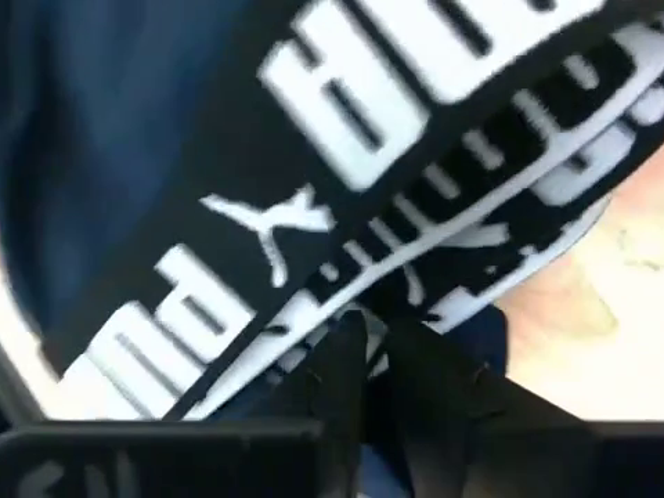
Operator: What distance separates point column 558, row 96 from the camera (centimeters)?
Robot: Around 7.3 centimeters.
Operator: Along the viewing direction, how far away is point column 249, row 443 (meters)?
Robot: Around 0.035 meters.
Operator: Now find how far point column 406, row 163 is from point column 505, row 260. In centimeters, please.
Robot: Around 3.6 centimeters.
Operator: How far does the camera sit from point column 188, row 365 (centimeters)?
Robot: Around 10.0 centimeters.
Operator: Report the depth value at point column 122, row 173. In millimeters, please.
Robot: Around 113 millimeters.
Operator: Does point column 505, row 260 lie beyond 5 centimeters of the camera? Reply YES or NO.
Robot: YES.
